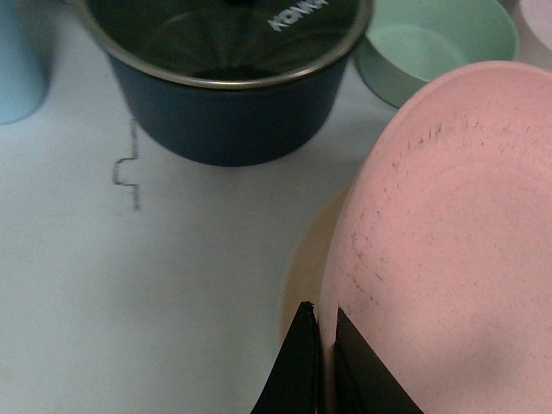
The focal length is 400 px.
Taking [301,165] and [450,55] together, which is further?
[450,55]

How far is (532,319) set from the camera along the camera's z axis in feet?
0.493

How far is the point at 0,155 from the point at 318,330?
0.884 ft

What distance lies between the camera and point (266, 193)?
10.56 inches

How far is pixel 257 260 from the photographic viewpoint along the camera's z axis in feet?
0.807

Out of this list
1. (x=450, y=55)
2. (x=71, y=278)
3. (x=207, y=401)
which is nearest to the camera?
(x=207, y=401)

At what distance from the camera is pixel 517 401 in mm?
138

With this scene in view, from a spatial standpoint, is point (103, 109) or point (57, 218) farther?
point (103, 109)

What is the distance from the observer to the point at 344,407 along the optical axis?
0.075m

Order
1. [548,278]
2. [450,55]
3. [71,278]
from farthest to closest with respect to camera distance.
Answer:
[450,55] > [71,278] > [548,278]

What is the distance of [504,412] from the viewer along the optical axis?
135mm

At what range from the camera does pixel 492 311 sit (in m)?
0.144

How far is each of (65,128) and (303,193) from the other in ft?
0.563

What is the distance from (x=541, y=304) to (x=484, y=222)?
39 mm

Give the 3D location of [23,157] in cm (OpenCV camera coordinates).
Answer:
(-16.9, -3.3, 26.5)

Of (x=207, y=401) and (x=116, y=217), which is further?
(x=116, y=217)

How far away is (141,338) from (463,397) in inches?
6.49

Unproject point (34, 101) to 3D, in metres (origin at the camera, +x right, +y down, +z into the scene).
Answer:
(-0.166, -0.072, 0.274)

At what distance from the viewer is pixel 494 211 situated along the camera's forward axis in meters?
0.160

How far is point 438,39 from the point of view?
0.337 m

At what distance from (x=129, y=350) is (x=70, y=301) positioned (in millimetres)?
46

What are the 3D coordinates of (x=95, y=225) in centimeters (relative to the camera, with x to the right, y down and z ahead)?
(-11.3, 1.2, 24.8)
